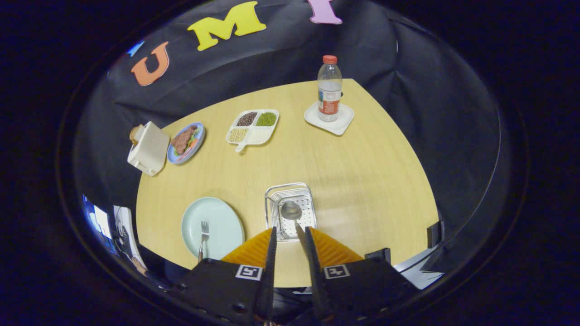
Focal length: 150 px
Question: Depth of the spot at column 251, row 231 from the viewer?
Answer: 28.6 cm.

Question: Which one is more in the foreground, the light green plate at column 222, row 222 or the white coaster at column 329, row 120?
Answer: The light green plate.

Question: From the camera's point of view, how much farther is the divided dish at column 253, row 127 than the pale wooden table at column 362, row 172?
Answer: 11.4 cm.

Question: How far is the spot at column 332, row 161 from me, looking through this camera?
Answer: 33.8 cm.

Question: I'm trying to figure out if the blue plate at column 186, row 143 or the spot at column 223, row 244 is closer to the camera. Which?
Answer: The spot at column 223, row 244.

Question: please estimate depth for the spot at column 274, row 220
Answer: 24.5 cm.

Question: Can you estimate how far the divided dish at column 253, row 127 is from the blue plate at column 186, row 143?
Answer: 29.5 cm.

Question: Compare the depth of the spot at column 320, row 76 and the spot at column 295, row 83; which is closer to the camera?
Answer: The spot at column 320, row 76.

